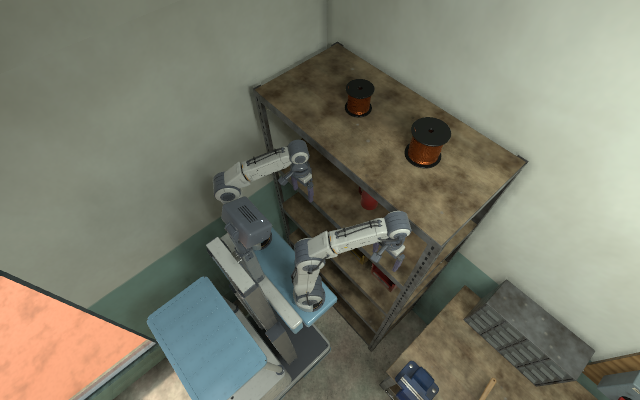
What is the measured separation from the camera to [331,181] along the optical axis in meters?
1.594

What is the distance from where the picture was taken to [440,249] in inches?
37.58

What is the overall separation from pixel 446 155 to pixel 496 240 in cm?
55.0

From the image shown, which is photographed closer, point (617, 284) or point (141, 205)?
point (617, 284)

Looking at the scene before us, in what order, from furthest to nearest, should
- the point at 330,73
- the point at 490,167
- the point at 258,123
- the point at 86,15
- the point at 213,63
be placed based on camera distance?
1. the point at 258,123
2. the point at 330,73
3. the point at 213,63
4. the point at 490,167
5. the point at 86,15

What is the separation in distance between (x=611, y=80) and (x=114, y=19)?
4.157ft

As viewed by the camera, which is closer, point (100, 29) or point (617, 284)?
point (100, 29)

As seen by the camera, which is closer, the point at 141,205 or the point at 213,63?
the point at 213,63

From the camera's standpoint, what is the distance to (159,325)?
147.9 cm

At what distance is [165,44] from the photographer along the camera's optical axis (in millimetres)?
1053

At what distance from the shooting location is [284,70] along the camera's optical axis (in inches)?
57.59

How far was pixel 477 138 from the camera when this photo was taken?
1158mm

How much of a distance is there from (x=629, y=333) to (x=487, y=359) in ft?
1.951

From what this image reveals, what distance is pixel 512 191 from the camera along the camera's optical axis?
3.995ft

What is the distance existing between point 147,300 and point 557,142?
6.515 ft

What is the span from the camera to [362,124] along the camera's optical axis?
3.949 feet

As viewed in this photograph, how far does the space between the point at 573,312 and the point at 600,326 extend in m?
0.089

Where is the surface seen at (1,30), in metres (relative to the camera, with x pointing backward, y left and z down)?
(-0.782, 0.733, -0.390)

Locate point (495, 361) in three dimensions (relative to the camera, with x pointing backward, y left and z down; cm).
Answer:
(-161.5, -83.4, 76.7)

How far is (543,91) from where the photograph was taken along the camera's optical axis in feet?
3.073

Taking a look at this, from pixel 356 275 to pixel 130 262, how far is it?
43.10 inches

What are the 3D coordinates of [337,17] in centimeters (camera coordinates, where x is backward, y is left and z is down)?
(-138.4, -7.1, -74.3)

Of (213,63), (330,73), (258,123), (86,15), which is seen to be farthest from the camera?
(258,123)
